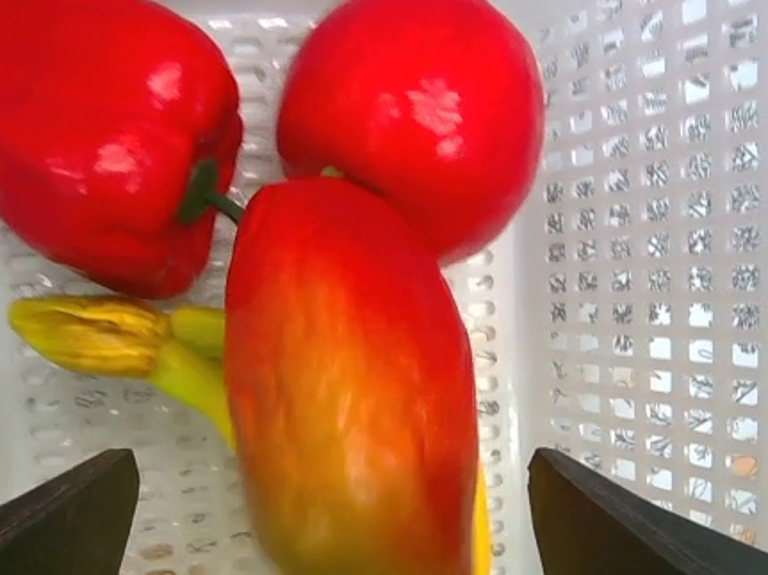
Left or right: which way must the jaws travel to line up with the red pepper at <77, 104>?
Left
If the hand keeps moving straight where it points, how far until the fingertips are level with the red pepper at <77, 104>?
2.8 inches
